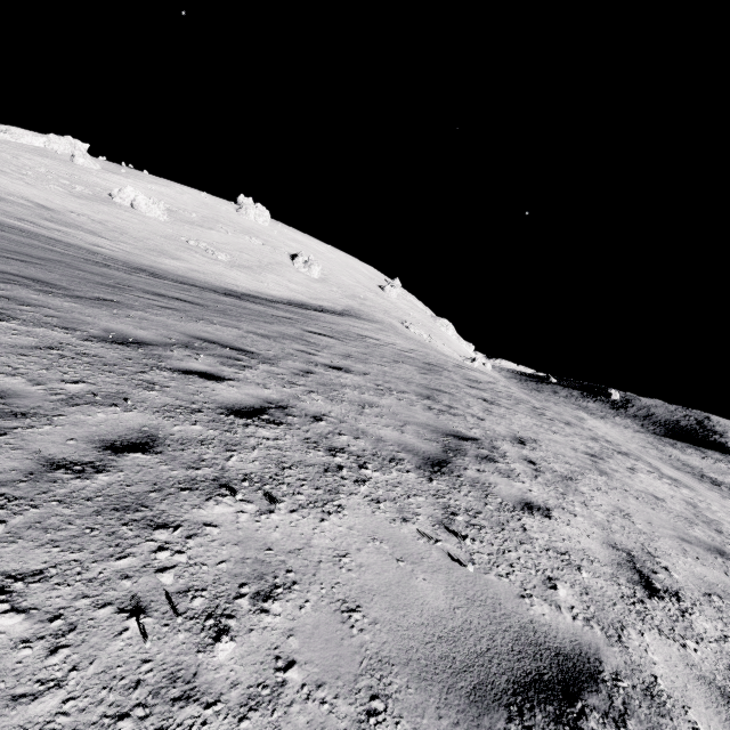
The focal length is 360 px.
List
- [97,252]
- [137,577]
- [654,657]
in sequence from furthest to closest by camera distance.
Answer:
[97,252], [654,657], [137,577]

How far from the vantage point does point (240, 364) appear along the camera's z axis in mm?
5465

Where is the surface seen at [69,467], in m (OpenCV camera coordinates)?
(-1.68, 0.58, 2.08)

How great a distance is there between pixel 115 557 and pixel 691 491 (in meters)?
17.0

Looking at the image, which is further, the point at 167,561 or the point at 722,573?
the point at 722,573

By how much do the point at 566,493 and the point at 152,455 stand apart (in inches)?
205

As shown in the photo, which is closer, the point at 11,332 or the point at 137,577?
the point at 137,577

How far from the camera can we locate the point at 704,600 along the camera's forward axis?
356 cm

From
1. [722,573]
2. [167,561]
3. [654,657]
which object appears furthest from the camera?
[722,573]

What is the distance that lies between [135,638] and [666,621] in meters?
3.69

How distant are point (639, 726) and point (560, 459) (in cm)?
626

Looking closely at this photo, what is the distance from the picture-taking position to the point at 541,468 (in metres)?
5.80

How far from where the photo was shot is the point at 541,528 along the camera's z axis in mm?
3586

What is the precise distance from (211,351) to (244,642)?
15.4 feet

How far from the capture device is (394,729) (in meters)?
1.36

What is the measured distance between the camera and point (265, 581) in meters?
1.80

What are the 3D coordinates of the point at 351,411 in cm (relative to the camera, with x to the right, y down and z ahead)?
(-19, 65, 516)

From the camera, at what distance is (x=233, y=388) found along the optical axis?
4340 mm

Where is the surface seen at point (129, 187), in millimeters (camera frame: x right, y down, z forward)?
(-31237, -23522, 48406)

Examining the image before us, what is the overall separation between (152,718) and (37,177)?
6055 centimetres

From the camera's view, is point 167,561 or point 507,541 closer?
point 167,561

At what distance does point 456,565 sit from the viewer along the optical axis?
250cm

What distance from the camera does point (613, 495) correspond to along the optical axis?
20.5 feet
